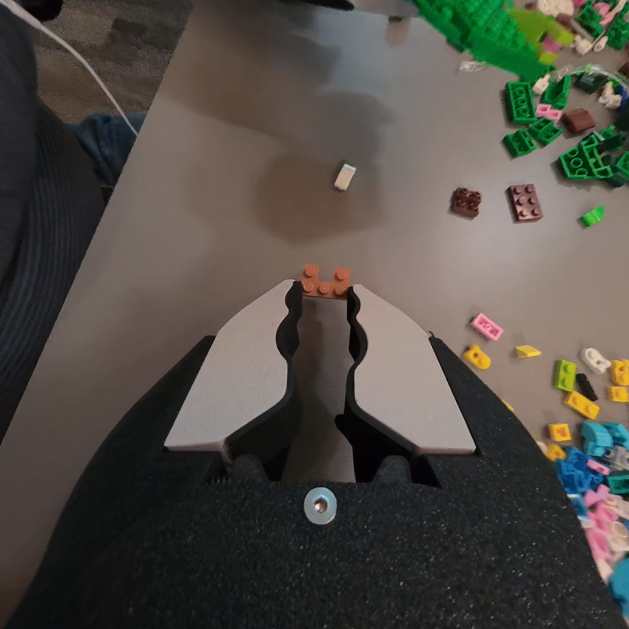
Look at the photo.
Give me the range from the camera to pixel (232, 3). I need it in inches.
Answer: about 8.1 in
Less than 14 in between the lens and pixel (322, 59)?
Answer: yes
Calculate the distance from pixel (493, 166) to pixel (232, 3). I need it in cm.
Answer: about 22.1 cm
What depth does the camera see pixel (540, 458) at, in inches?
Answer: about 2.4 in
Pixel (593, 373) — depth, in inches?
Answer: about 6.4 in
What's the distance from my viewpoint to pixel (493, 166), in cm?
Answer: about 18.6 cm
